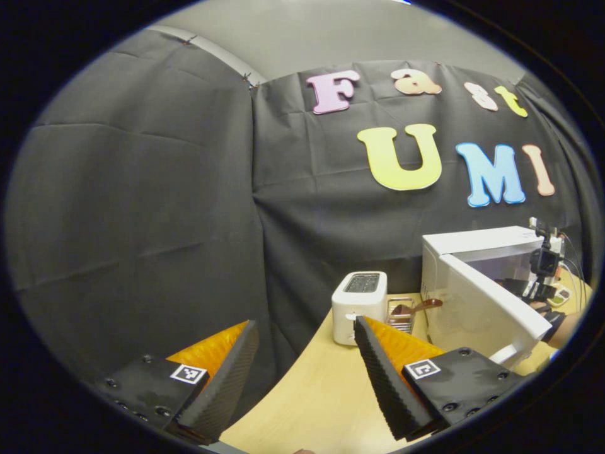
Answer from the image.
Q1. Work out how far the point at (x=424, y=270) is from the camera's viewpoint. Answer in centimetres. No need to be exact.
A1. 61 cm

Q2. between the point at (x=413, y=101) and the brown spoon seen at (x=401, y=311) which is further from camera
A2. the point at (x=413, y=101)

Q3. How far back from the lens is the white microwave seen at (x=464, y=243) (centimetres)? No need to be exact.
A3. 44 cm

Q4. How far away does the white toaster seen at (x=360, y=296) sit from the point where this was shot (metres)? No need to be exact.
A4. 0.44 m

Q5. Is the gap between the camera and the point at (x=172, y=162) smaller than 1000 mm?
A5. yes

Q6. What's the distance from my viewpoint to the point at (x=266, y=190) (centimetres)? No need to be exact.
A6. 88 cm

